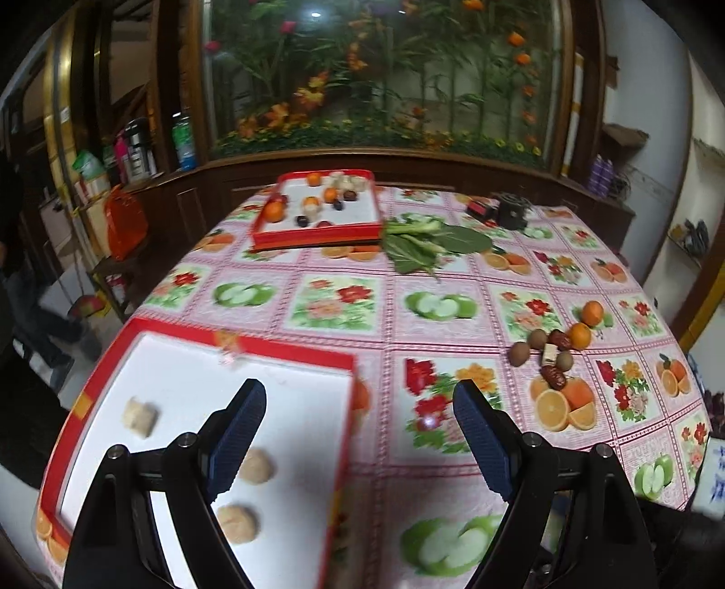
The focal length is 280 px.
Point (463, 326) sits 289 millimeters from the camera.
The straight-line distance between point (354, 420) and point (297, 509) is 87 millimeters.
The distance between the lens and point (362, 264) is 377 millimeters.
In the real scene, point (463, 326) and point (258, 224) are separated by 353 millimeters, point to point.
Point (472, 188) sits 1139 millimeters from the camera.
From the lens, point (297, 509) is about 153 millimeters away.
